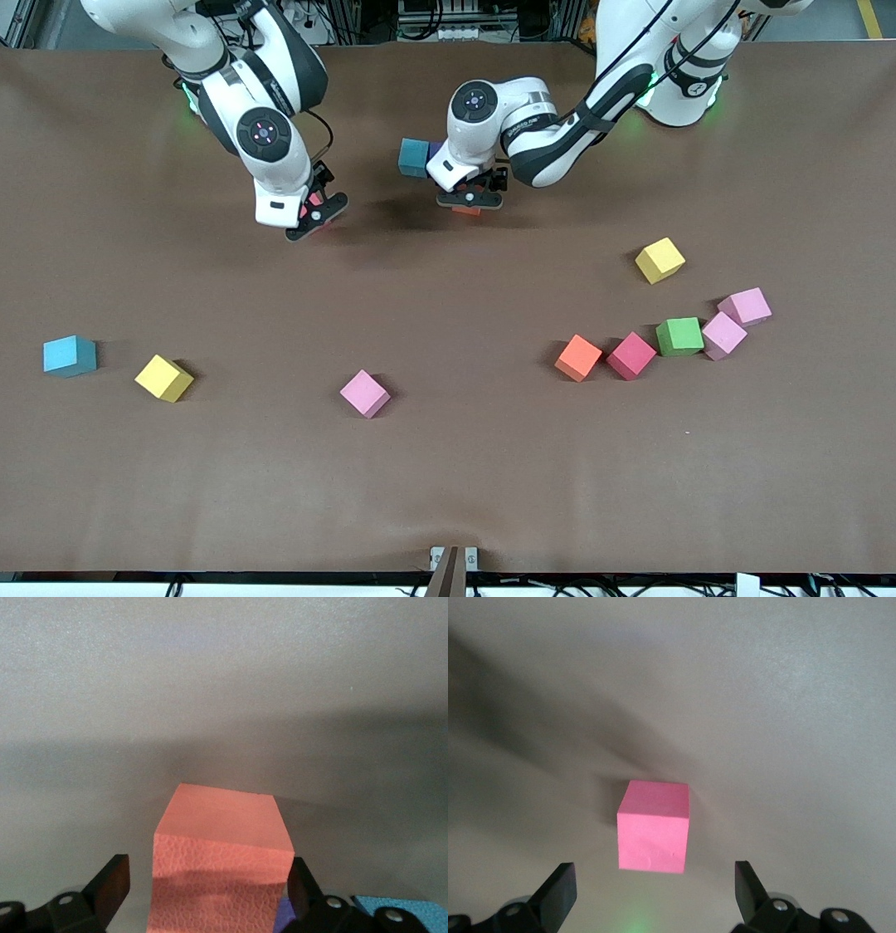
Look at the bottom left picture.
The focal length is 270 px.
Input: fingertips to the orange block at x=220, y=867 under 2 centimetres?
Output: No.
